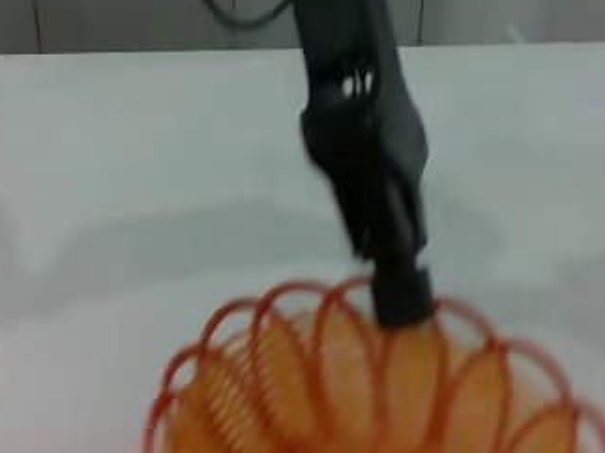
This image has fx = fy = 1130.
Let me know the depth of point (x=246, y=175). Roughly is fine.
Somewhere near 64 cm.
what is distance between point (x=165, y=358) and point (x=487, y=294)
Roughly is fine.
Around 16 cm.
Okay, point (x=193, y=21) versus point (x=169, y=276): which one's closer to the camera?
Point (x=169, y=276) is in front.
